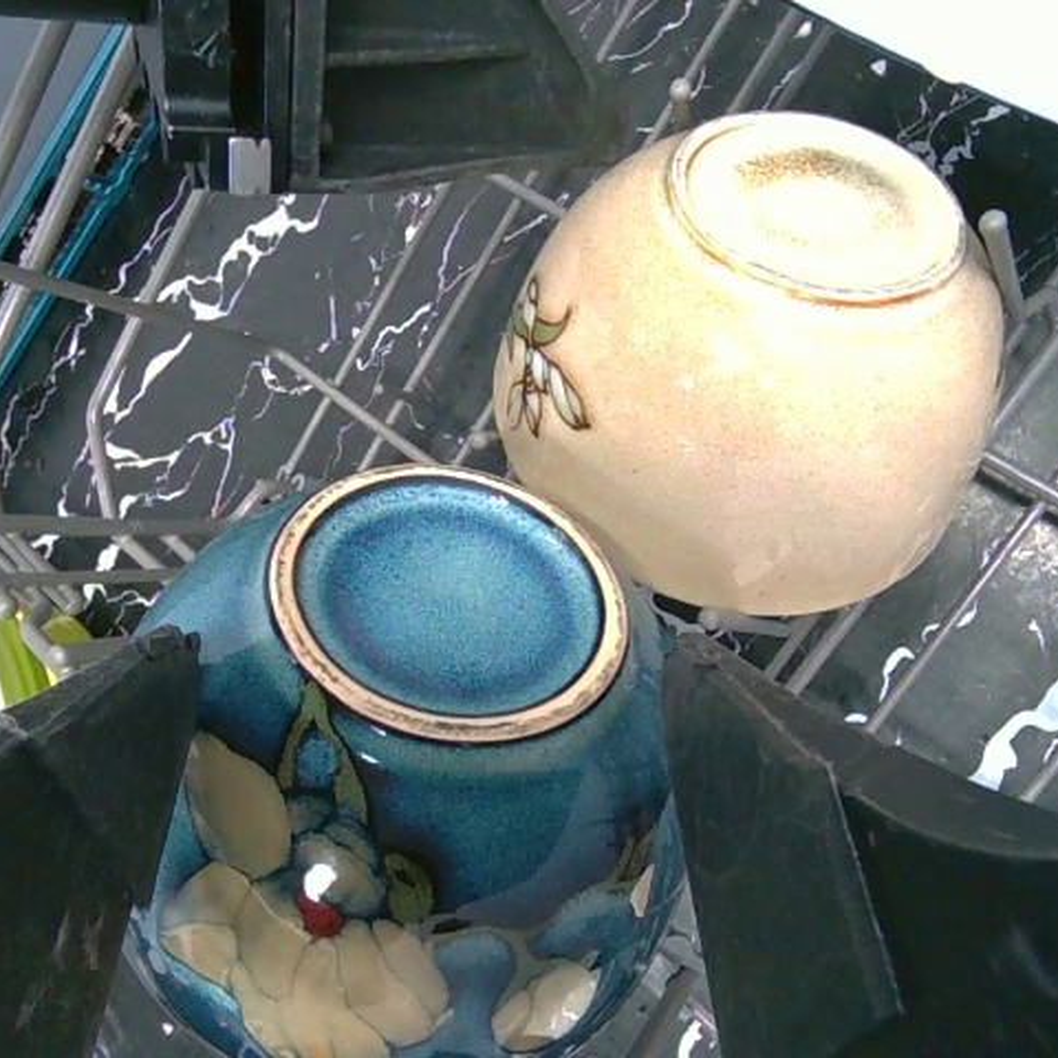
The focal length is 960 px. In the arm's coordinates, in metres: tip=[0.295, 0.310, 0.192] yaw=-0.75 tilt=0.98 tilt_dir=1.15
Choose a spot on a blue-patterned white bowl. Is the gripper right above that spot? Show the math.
Blue-patterned white bowl: at (417, 887)
Where the gripper would land: (430, 650)
Offset right in the image ≈ 0.002 m
Offset up in the image ≈ -0.035 m
Image right, in the arm's axes = (cos(yaw), sin(yaw)) = (cos(-0.75), sin(-0.75)) = (0.732, -0.682)
Image up, in the arm's axes = (-sin(yaw), cos(yaw)) = (0.682, 0.732)
Move = offset right × image right + offset up × image up = 0.002 × (0.732, -0.682) + (-0.035) × (0.682, 0.732) = (-0.022, -0.027) m
New position = tip + move = (0.295, 0.310) + (-0.022, -0.027) = (0.273, 0.283) m
Distance to move = √((-0.022)² + (-0.027)²) = 0.035 m
Lined up (within 0.02 m)? 0.035 ≥ 0.02, so no
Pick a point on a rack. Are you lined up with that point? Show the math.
Rack: at (787, 651)
Where the gripper would land: (430, 650)
Offset right in the image ≈ 0.033 m
Offset up in the image ≈ -0.015 m
Image right, in the arm's axes = (cos(yaw), sin(yaw)) = (cos(-0.75), sin(-0.75)) = (0.732, -0.682)
Image up, in the arm's axes = (-sin(yaw), cos(yaw)) = (0.682, 0.732)
Move = offset right × image right + offset up × image up = 0.033 × (0.732, -0.682) + (-0.015) × (0.682, 0.732) = (0.014, -0.033) m
New position = tip + move = (0.295, 0.310) + (0.014, -0.033) = (0.309, 0.277) m
Distance to move = √(0.014² + (-0.033)²) = 0.036 m
Lined up (within 0.02 m)? 0.036 ≥ 0.02, so no
